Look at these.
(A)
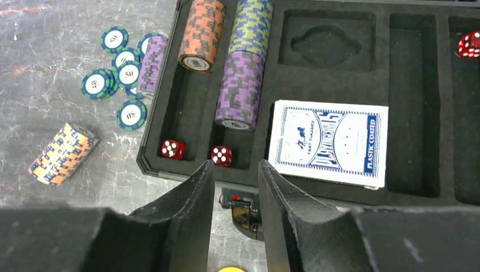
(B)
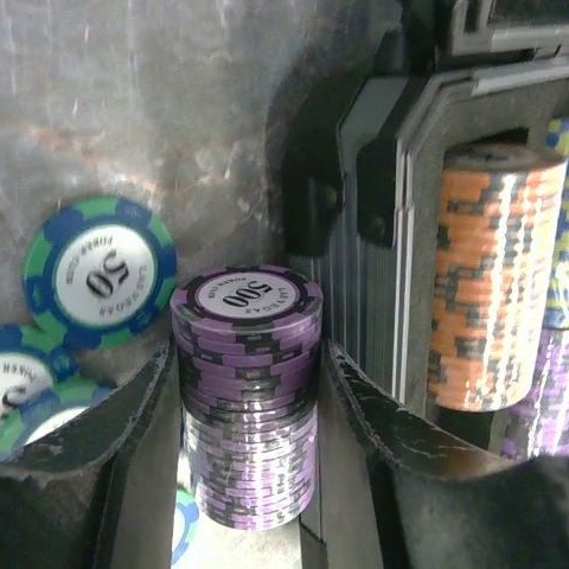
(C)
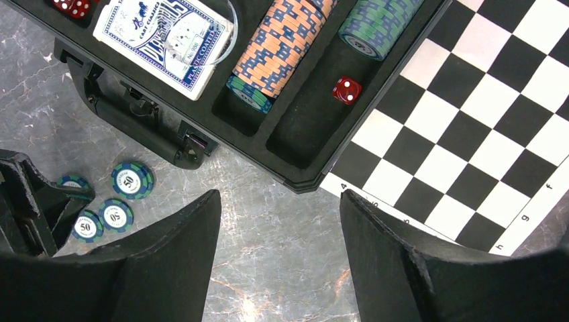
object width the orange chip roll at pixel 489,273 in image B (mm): 30
